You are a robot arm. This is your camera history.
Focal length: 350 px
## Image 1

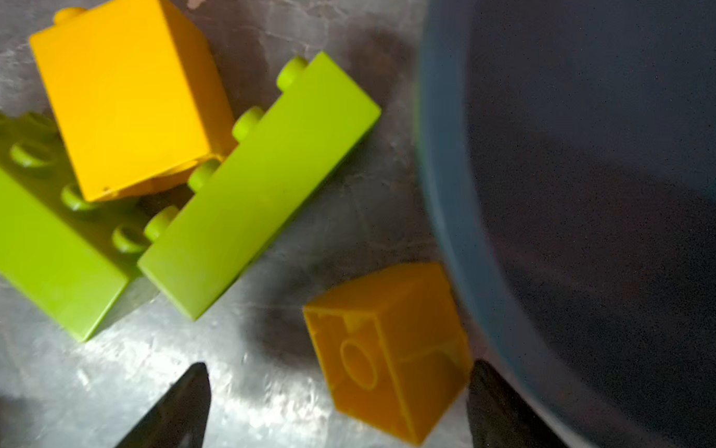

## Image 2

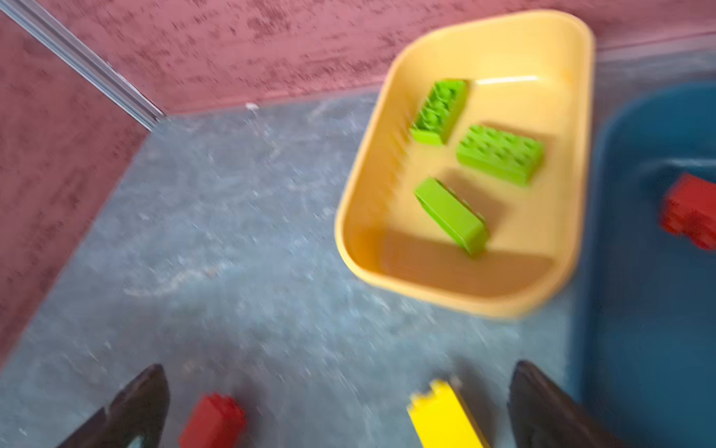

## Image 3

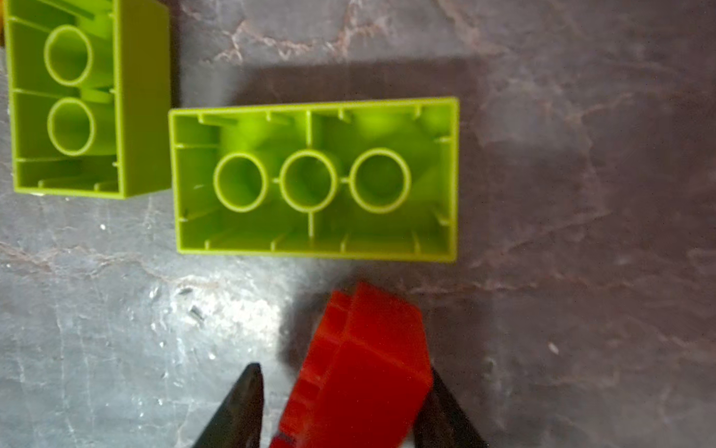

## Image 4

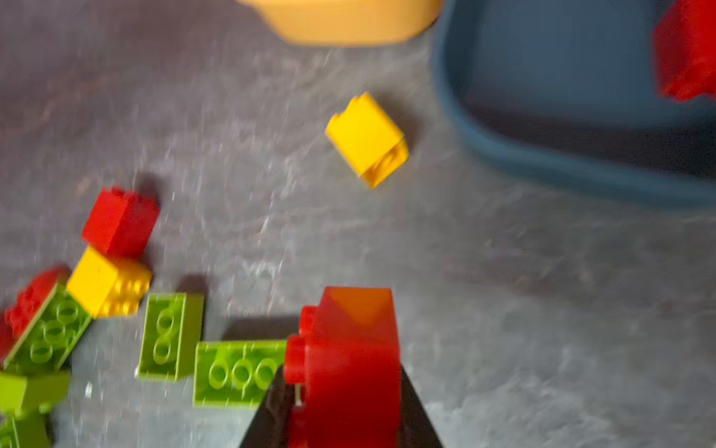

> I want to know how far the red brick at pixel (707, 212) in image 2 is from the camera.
8.5 inches
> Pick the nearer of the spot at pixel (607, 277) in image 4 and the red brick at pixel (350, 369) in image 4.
the red brick at pixel (350, 369) in image 4
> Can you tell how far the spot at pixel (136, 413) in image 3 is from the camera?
4.7 inches
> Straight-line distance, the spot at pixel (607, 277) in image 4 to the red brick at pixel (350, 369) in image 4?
7.0 inches
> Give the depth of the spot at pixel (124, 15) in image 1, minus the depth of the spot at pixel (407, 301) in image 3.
-1.2 inches
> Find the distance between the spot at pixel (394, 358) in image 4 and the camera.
2.9 inches
